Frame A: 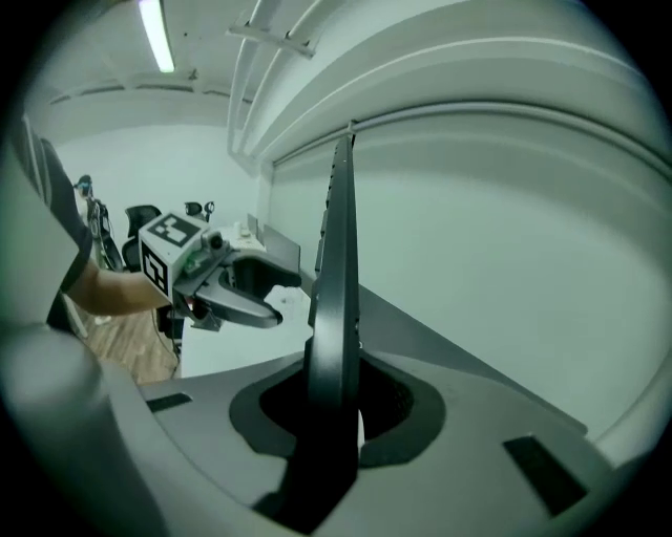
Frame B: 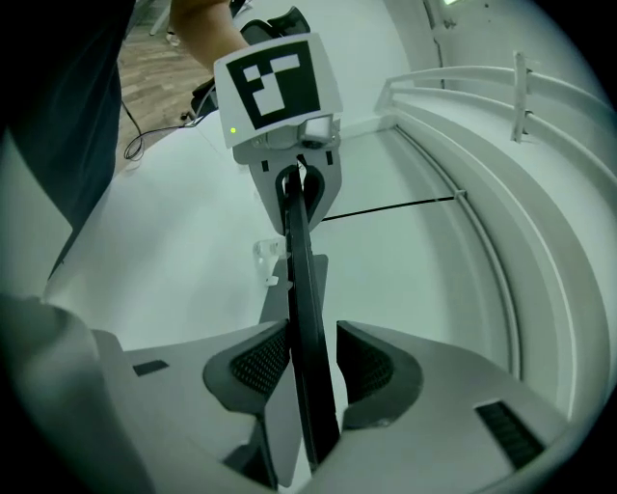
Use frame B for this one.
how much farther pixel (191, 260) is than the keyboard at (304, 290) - 0.20 m
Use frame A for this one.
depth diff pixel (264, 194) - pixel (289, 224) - 0.46 m
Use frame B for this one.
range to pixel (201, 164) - 0.34 m
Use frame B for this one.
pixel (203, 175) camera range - 0.35 m
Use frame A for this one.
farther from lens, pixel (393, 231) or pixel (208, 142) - pixel (208, 142)
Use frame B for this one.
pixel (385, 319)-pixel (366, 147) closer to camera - pixel (385, 319)
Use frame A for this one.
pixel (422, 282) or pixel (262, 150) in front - pixel (422, 282)
